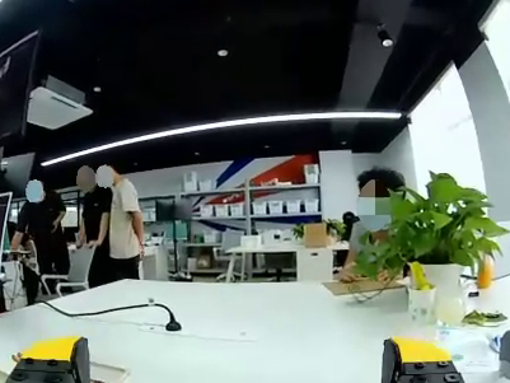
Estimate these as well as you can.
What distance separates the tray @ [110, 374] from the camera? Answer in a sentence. I'd estimate 1.0 feet.
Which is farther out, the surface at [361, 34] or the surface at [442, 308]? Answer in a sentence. The surface at [361, 34] is deeper.
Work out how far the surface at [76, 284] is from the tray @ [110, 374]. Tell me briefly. 6.3 feet or so.
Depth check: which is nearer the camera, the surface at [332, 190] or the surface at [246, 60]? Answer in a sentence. The surface at [246, 60] is in front.
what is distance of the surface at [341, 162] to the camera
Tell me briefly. Depth: 17.5 feet.
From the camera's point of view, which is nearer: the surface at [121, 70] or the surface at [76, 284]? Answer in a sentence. The surface at [76, 284] is closer.
